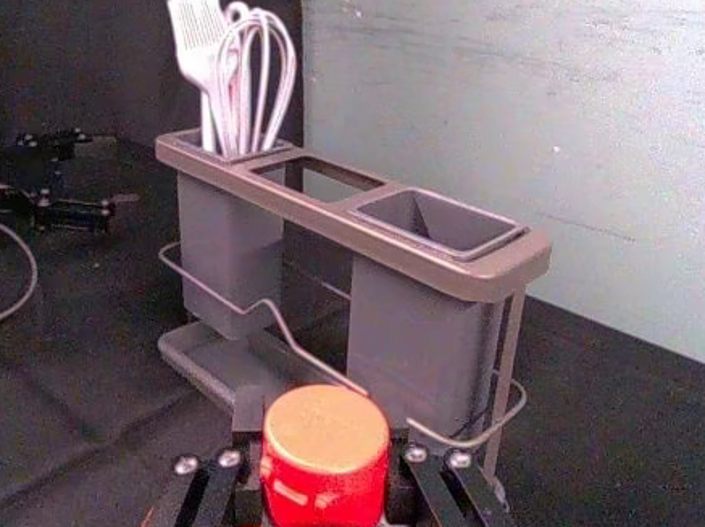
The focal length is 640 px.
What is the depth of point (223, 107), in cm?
37.8
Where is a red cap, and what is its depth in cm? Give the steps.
Position in the image: (326, 460)
Edges: (260, 460), (389, 460)
Apparent size = 389 - 260 = 129 px
True size: about 2.6 cm
Depth = focal length * true size / apparent size = 640 * 2.6 / 129 = 12.9 cm
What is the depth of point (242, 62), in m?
0.376
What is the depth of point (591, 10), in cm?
71.6
